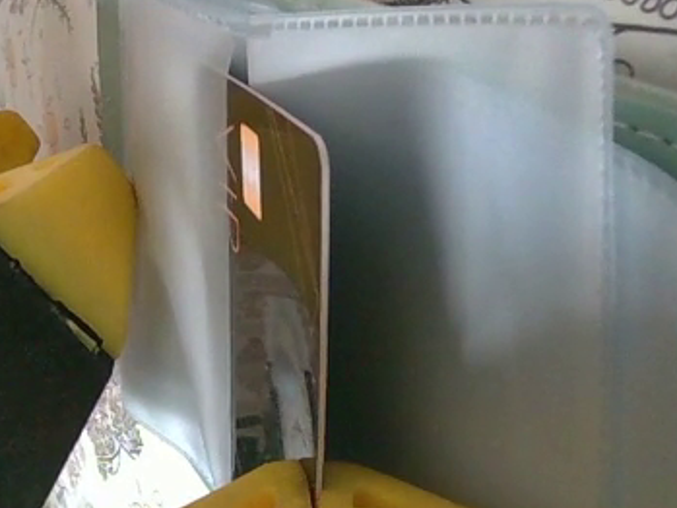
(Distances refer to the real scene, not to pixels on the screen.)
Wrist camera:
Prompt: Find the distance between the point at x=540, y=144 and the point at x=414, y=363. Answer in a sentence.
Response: Between the point at x=540, y=144 and the point at x=414, y=363, the distance is 32 millimeters.

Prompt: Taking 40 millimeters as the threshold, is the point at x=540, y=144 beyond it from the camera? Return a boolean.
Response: true

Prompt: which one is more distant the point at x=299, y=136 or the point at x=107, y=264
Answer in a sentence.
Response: Comparing the point at x=107, y=264 and the point at x=299, y=136, the more distant object is the point at x=107, y=264.

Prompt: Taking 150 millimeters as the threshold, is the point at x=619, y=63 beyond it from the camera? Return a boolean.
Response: false

